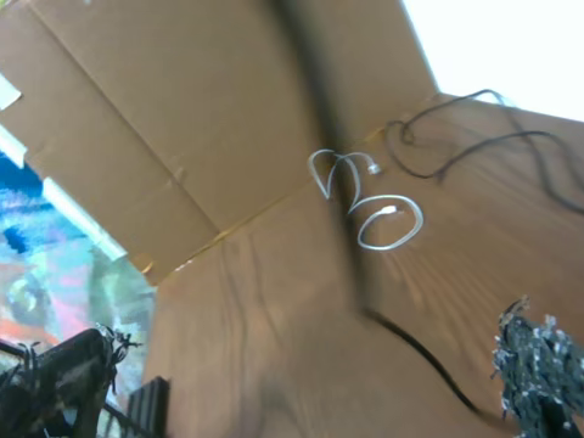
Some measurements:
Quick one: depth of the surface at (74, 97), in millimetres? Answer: Roughly 771 mm.
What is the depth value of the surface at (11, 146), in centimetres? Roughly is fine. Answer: Roughly 79 cm.
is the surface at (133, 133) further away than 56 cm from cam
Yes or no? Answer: Yes.
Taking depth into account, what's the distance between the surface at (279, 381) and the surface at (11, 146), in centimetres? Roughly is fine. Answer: Roughly 71 cm.
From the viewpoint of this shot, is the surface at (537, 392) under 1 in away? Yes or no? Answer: No.
